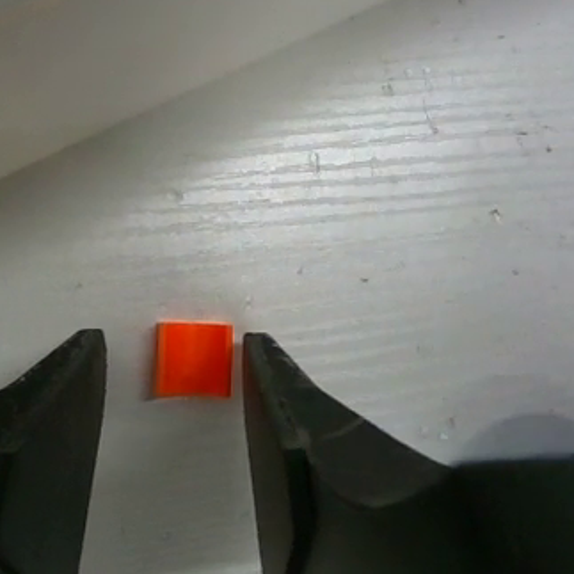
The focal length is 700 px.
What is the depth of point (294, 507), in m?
0.080
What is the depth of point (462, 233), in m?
0.165
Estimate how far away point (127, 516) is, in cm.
15.3
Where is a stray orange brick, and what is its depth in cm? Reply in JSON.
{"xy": [192, 350], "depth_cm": 15.1}
